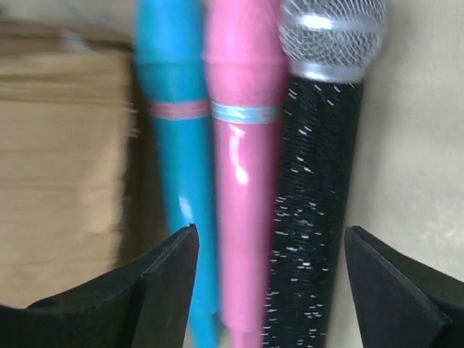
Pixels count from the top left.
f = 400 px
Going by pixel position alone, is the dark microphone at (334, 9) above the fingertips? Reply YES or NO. YES
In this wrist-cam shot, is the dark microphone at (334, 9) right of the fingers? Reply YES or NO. YES
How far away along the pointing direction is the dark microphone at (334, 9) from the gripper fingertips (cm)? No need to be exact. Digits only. 8
